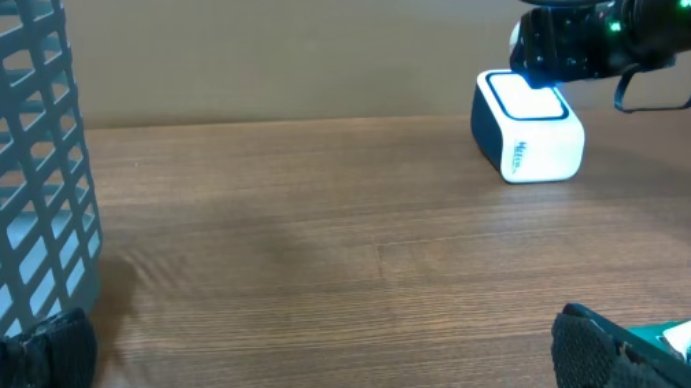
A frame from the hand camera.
(1) I'd like to know which is nearer the camera: the spot at [6, 166] or the spot at [154, 272].
Solution: spot at [6, 166]
